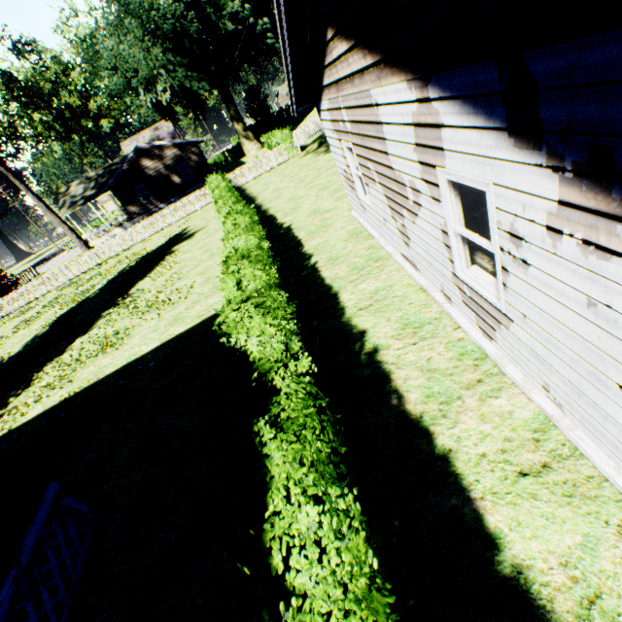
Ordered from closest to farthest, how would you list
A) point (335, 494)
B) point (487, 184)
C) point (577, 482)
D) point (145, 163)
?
point (335, 494), point (487, 184), point (577, 482), point (145, 163)

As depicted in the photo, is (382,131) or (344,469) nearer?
(344,469)

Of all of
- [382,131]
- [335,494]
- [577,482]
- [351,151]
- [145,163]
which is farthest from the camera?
[145,163]

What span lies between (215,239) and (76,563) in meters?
14.4

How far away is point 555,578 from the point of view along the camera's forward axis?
105 inches

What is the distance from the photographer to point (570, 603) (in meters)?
2.54

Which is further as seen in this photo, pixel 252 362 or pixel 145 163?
pixel 145 163

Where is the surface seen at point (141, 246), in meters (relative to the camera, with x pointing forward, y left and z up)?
(25.06, 13.67, 5.21)

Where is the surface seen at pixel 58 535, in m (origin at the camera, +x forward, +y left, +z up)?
(4.57, 3.71, -3.29)

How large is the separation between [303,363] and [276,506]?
1.47m

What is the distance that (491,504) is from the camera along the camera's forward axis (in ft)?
10.6

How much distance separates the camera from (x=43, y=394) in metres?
10.3

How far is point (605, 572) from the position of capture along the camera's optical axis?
2.58 metres

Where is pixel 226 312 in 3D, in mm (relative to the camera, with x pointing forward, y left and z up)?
(4914, 1328, -23)

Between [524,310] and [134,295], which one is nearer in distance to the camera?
[524,310]

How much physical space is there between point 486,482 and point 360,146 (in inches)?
244

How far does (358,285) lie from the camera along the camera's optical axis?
7.47 m

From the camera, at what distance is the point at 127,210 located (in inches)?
1305

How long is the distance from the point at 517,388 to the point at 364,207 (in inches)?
245

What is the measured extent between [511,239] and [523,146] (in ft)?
2.93

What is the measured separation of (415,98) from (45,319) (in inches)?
931

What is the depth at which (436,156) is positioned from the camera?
3590mm

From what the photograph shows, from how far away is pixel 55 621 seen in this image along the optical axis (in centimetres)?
399
